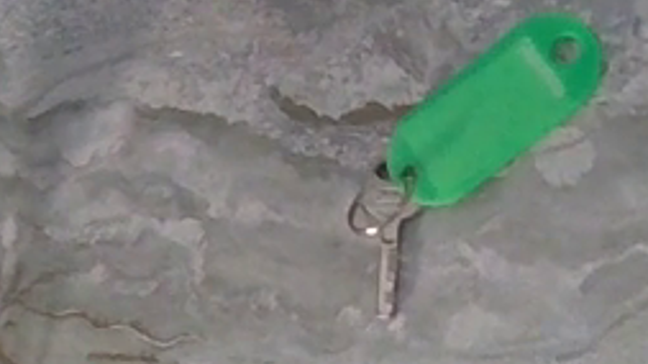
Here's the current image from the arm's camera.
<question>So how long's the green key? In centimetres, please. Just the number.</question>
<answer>4.8</answer>
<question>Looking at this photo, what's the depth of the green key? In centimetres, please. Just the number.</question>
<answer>20.1</answer>
